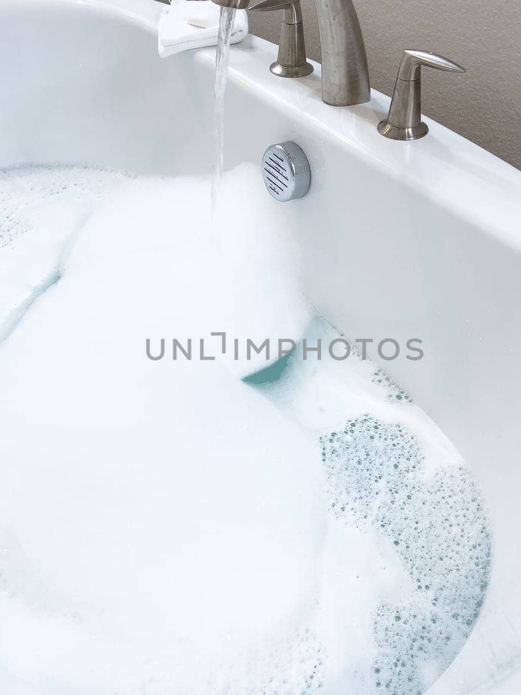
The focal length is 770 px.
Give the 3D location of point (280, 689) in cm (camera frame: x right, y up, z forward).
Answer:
(2, -33, 75)

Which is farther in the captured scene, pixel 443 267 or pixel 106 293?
pixel 106 293

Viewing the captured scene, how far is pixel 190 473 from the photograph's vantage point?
100cm

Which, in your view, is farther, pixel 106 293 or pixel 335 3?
pixel 106 293

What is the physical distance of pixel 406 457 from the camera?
1041 mm

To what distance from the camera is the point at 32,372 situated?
3.70 feet

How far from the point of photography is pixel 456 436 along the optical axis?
103 centimetres

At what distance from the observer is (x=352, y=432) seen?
109cm

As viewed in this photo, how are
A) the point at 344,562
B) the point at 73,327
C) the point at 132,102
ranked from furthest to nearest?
the point at 132,102 → the point at 73,327 → the point at 344,562

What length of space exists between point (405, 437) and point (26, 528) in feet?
1.66

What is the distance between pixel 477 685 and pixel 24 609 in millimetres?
481

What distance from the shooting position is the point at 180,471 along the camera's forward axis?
3.30ft

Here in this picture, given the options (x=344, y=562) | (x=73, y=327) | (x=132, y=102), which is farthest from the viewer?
(x=132, y=102)

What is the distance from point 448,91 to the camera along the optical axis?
45.0 inches

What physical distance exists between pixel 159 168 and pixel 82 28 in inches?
11.2

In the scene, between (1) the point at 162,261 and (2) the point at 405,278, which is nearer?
(2) the point at 405,278

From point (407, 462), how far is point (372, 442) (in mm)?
60

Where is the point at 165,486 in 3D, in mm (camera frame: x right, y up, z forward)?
(-120, -177, 988)

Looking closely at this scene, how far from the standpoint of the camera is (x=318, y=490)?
1.01 meters

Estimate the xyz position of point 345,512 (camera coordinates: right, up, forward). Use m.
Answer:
(0.11, -0.21, 0.99)

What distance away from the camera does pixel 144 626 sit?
0.83 m

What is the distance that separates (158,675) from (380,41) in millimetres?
985

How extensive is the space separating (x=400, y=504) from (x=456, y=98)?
0.60 metres
